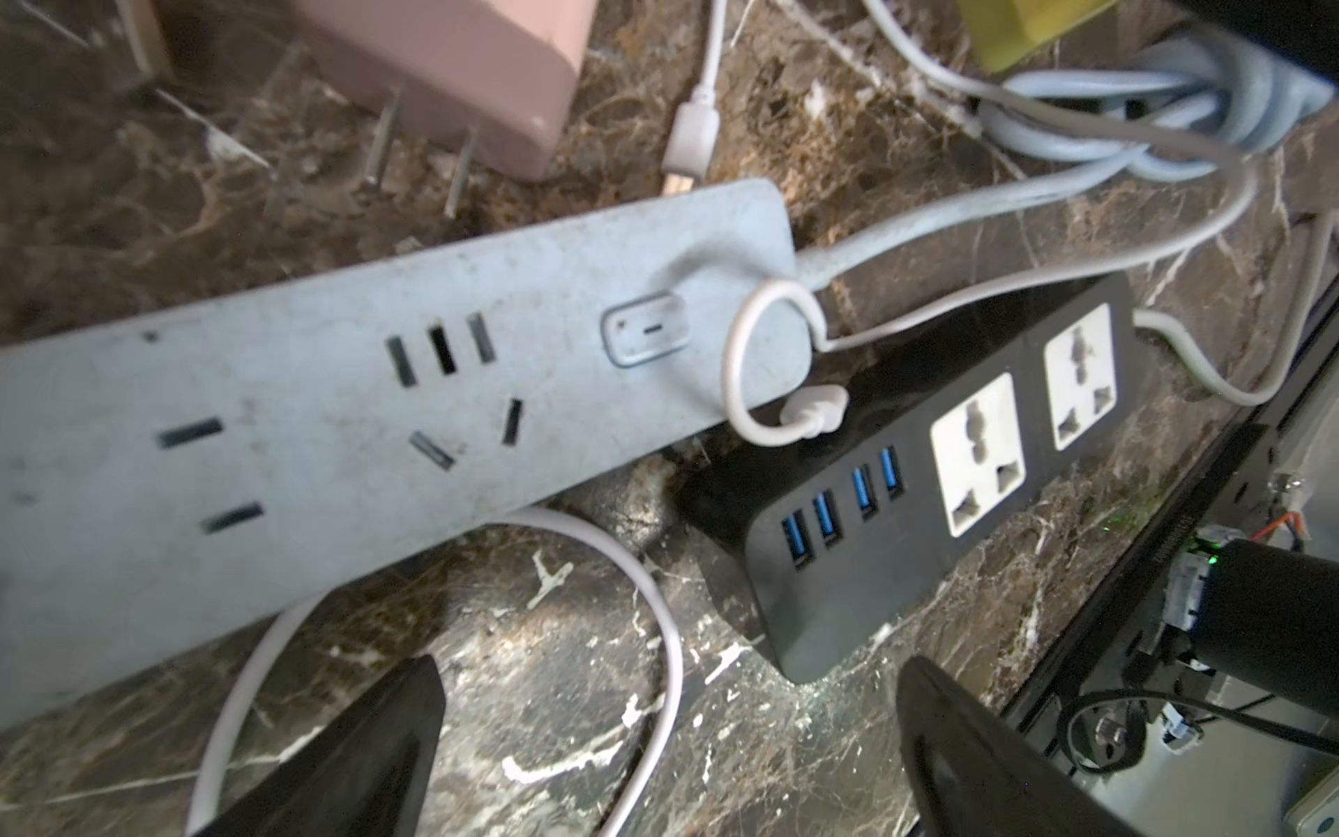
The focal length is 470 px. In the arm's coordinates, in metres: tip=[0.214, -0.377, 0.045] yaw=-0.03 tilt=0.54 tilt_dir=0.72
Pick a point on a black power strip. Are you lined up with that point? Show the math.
Black power strip: at (942, 492)
Where the gripper would land: (613, 605)
Error right in the picture ≈ 0.082 m
Error up in the picture ≈ 0.027 m
Picture right, in the arm's axes = (cos(yaw), sin(yaw)) = (cos(-0.03), sin(-0.03)) = (1.000, -0.030)
Picture up, in the arm's axes = (-sin(yaw), cos(yaw)) = (0.030, 1.000)
Move = error right × picture right + error up × picture up = 0.082 × (1.000, -0.030) + 0.027 × (0.030, 1.000) = (0.083, 0.025) m
Target = tip + move = (0.214, -0.377) + (0.083, 0.025) = (0.297, -0.352) m
Length of the move = √(0.083² + 0.025²) = 0.087 m
Lined up (within 0.02 m)? 0.087 ≥ 0.02, so no
